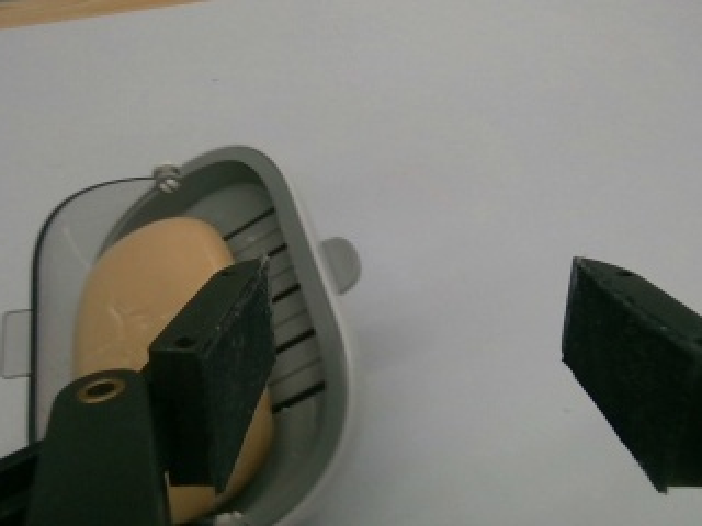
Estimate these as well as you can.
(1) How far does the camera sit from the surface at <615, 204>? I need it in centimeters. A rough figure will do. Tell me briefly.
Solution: The range from the camera to the surface at <615, 204> is 24 cm.
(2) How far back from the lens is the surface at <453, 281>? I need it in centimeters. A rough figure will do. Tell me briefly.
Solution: From the lens, the surface at <453, 281> is about 21 cm away.
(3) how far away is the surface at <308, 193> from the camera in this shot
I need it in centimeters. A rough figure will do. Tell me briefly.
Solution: In this image, the depth of the surface at <308, 193> is roughly 24 cm.
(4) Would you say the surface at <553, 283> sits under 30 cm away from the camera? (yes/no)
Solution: yes
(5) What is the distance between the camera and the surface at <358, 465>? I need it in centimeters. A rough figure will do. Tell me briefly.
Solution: The camera sees the surface at <358, 465> at a depth of 17 cm.
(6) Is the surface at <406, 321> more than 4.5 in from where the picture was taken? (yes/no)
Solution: yes
